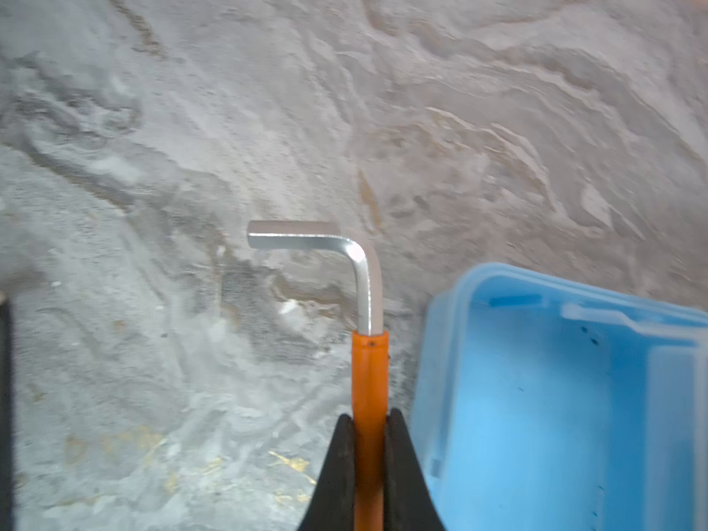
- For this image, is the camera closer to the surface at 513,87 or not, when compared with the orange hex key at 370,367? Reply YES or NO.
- NO
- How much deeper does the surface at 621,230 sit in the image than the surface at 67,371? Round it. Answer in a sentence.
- The front-to-back separation from the surface at 67,371 back to the surface at 621,230 is 3 centimetres.
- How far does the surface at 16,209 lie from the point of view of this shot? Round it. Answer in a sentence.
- In this image, the depth of the surface at 16,209 is roughly 22 centimetres.
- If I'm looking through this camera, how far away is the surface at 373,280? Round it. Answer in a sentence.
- Along the camera's viewing axis, the surface at 373,280 is 9 centimetres out.
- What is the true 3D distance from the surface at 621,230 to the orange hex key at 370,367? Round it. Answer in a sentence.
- Taking depth into account, the surface at 621,230 and the orange hex key at 370,367 are 26 centimetres apart.
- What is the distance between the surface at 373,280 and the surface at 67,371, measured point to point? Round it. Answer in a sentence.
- The distance separating the surface at 373,280 and the surface at 67,371 is roughly 23 centimetres.
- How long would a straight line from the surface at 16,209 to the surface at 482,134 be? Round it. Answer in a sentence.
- Going straight from the surface at 16,209 to the surface at 482,134 covers 35 centimetres.
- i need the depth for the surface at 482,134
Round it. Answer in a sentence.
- The surface at 482,134 appears at a camera distance of 24 centimetres.
